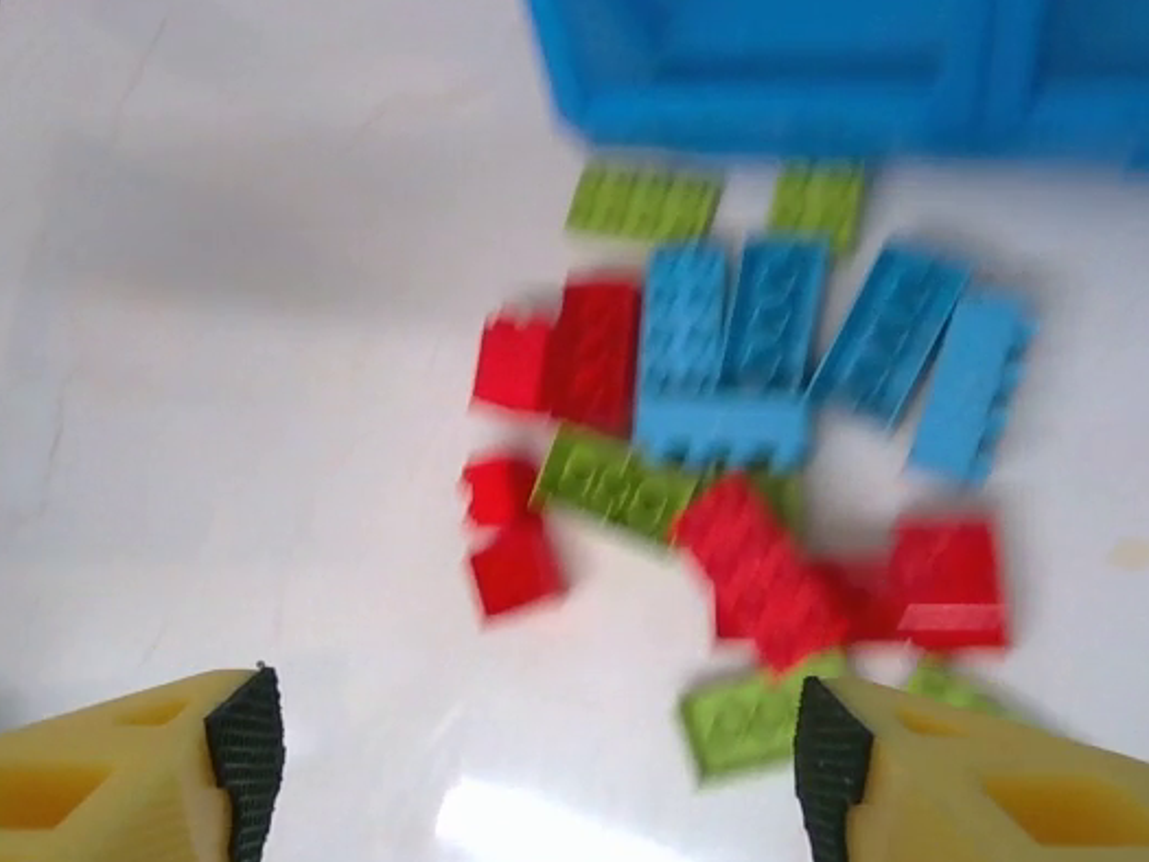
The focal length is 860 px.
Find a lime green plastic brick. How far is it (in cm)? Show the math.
Pixel: (655, 206)
Edges: (574, 196), (713, 212)
Size in pixels = √((713 - 574)² + (212 - 196)²) = 140 px
True size ≈ 6.3 cm
Distance from the camera = focal length · true size / size in pixels = 860 · 6.3 / 140 = 38.7 cm
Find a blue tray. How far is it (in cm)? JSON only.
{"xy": [718, 16], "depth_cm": 37.5}
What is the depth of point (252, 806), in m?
0.086
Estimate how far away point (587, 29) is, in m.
0.327
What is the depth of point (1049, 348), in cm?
29.8
